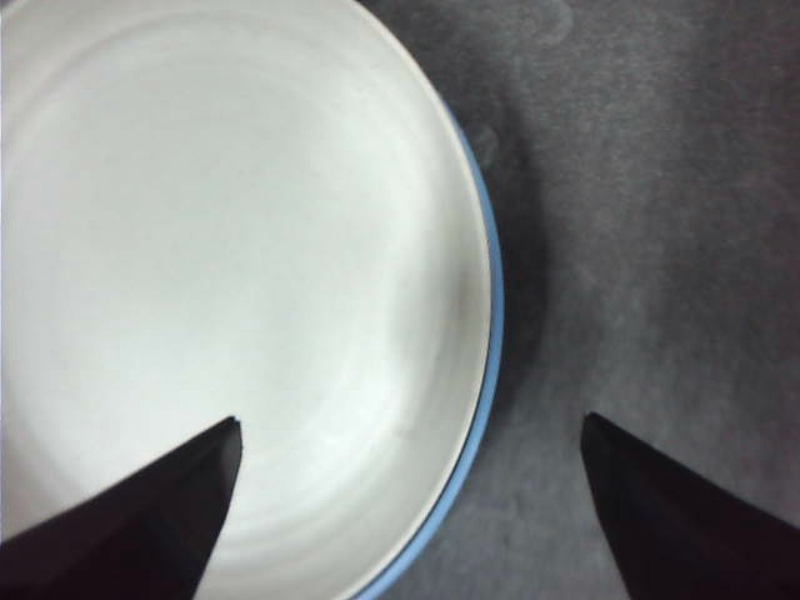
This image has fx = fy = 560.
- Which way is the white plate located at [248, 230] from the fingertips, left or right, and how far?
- left: 5.7 centimeters
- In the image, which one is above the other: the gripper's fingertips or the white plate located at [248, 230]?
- the white plate located at [248, 230]
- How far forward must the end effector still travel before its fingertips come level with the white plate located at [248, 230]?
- 8.8 centimeters
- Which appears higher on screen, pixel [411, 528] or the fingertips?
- the fingertips
